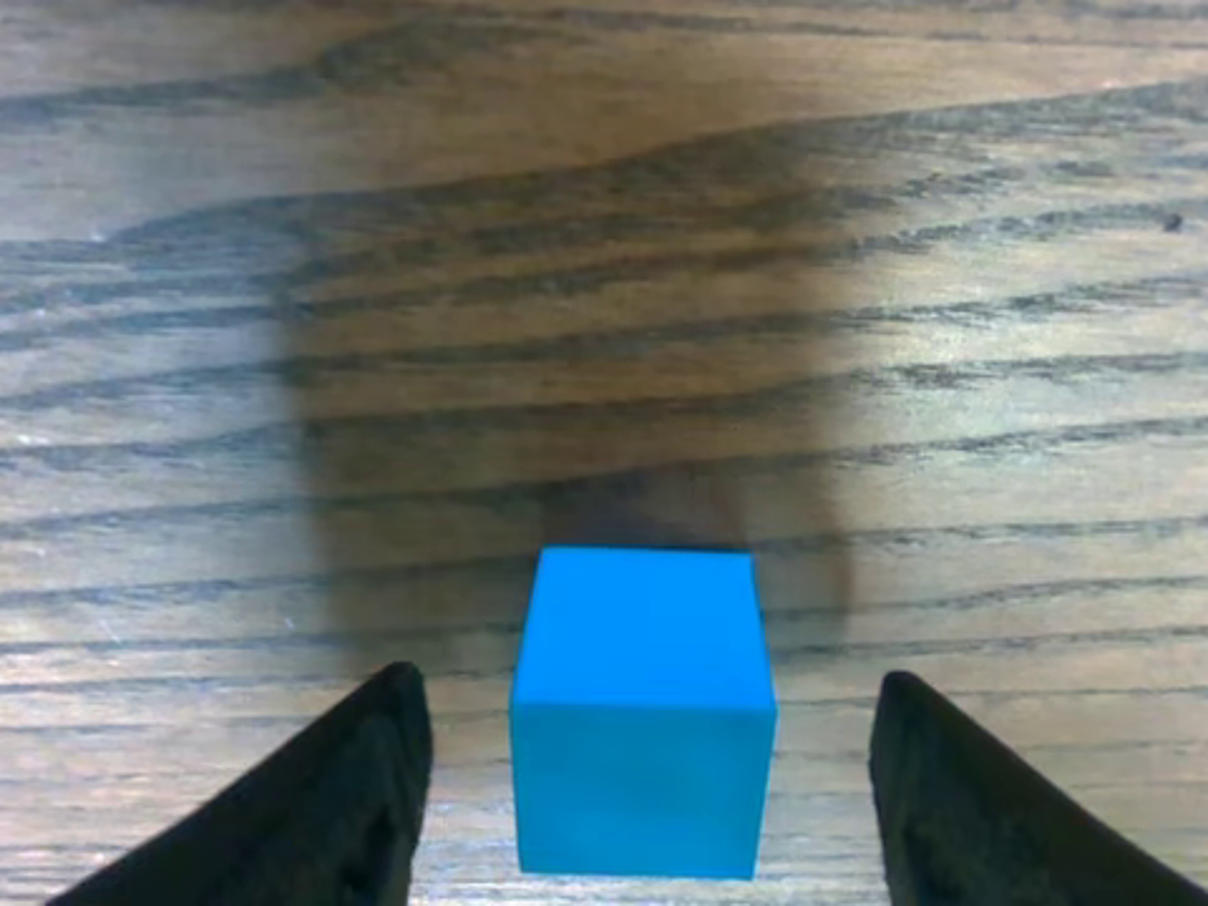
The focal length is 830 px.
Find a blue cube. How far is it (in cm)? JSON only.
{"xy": [648, 668], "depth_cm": 8.2}
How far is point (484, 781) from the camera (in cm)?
11.9
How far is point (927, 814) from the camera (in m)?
0.078
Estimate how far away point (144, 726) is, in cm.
11.4
